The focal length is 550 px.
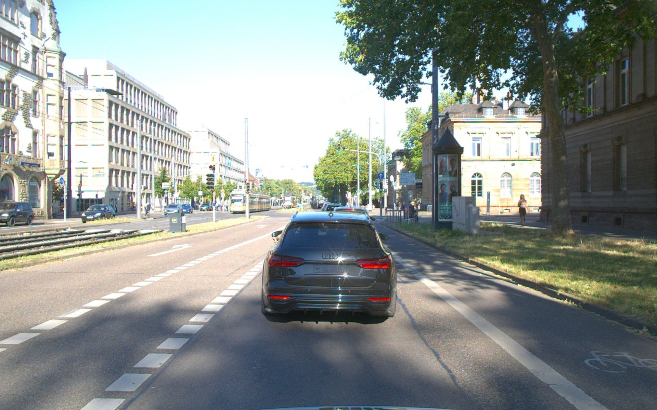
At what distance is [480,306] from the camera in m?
8.54

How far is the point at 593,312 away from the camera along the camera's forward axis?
27.0 ft

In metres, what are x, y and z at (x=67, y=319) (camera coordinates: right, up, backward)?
(-3.47, -1.47, -7.19)

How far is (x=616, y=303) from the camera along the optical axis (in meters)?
8.11

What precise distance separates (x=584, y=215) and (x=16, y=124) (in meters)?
44.4

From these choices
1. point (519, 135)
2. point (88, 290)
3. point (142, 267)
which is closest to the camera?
point (88, 290)

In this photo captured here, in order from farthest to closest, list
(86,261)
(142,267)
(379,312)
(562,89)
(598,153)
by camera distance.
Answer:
(598,153) > (562,89) > (86,261) > (142,267) > (379,312)

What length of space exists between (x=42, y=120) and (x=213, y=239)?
120 feet

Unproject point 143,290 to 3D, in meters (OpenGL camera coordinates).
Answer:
(-3.36, -1.49, -9.73)

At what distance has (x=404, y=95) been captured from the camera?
22.1 metres

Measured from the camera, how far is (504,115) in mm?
63247

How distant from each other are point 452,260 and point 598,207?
15835 millimetres

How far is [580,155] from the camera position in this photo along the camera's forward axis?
30474 millimetres

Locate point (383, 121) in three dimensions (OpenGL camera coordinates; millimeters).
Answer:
(5732, 8811, -63750)

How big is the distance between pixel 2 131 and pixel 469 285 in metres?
45.5

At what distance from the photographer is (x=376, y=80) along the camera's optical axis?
22.1m

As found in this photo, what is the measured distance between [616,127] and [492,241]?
1154cm

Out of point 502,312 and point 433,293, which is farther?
point 433,293

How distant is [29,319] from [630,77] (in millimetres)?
26440

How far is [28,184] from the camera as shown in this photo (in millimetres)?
48658

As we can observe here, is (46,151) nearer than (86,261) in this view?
No

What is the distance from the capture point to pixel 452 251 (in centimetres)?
1808
